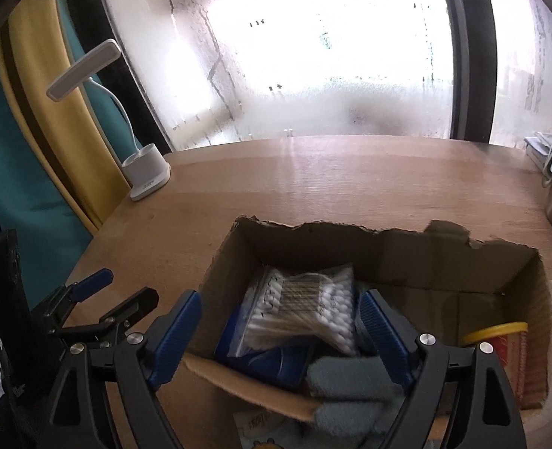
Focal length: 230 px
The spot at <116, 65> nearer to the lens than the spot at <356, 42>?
No
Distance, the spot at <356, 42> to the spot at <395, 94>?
~12.5 centimeters
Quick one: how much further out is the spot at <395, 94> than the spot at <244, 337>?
~20.1 centimeters
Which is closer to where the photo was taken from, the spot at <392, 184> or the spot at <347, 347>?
The spot at <347, 347>
